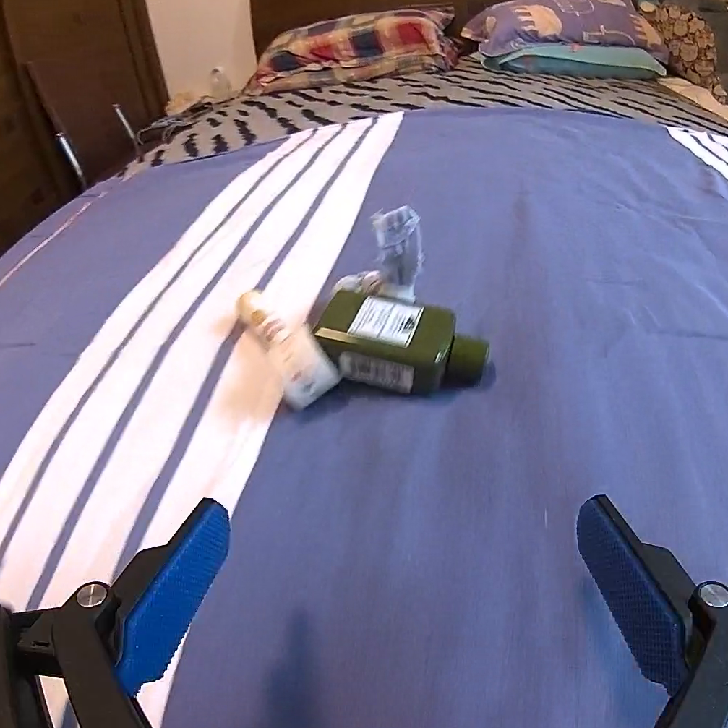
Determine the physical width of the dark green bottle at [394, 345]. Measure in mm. 43 mm.
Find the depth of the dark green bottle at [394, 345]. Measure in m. 0.200 m.
